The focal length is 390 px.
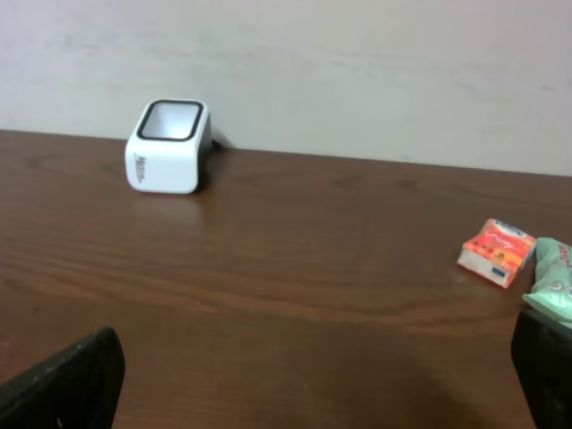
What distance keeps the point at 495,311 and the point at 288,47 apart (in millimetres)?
412

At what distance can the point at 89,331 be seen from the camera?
0.308 m

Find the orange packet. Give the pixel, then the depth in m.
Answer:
(499, 250), 0.369 m

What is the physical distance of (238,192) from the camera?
1.644 feet

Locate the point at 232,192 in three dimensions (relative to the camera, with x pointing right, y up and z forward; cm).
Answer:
(-6.7, 2.8, 50.1)

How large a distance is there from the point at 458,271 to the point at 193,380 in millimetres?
267

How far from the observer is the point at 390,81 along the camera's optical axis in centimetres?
53.2

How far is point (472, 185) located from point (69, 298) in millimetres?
507

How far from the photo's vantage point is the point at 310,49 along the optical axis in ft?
1.717

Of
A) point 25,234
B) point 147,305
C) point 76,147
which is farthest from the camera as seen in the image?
point 76,147

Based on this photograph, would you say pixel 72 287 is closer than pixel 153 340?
No

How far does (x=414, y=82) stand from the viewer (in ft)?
1.735

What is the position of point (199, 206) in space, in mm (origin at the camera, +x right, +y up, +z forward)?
(-102, 9, 469)

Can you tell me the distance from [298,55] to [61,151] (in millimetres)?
377

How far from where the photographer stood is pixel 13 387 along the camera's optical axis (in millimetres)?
69

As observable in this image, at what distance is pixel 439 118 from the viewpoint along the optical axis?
551mm

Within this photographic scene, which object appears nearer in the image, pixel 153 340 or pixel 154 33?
pixel 153 340

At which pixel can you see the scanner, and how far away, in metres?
[168,147], 0.457 metres

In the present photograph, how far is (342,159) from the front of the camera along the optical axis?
60.0 centimetres
